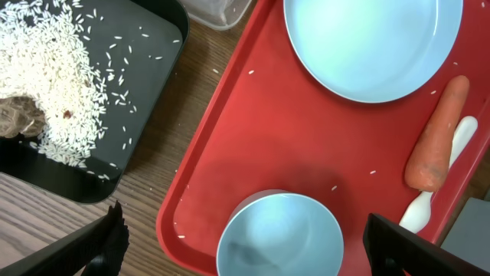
jaw tip to the pale-blue plate at (375, 42) distance ... 0.255 m
the red tray at (253, 123) sideways correction ... right 0.008 m
lateral correction for the light-blue bowl at (279, 238) ... right
lateral and vertical TCP move to the black tub at (145, 46) ... left 0.093 m, then up 0.048 m
the black tub at (145, 46) ahead of fingertips along the gripper's pointing direction ... 0.177 m
